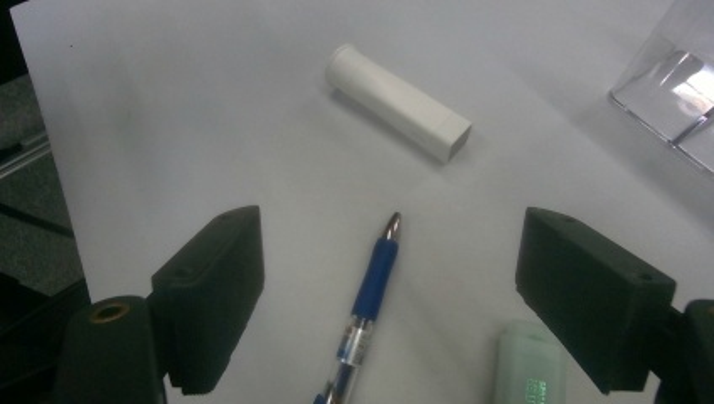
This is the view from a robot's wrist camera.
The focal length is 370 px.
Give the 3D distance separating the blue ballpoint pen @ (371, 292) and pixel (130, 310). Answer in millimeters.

116mm

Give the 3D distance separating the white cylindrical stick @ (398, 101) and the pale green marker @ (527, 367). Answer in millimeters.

138mm

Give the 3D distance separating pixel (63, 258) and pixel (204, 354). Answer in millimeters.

1162mm

